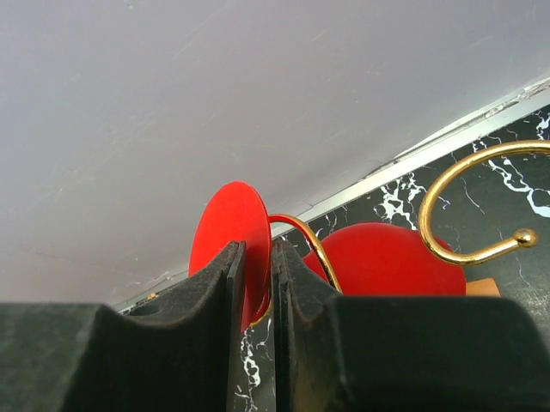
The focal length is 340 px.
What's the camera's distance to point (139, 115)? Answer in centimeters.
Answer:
33 centimetres.
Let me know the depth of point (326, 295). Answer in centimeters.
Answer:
8 centimetres.
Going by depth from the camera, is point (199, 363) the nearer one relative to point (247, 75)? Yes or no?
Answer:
Yes.
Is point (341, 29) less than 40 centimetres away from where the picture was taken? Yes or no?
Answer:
Yes.
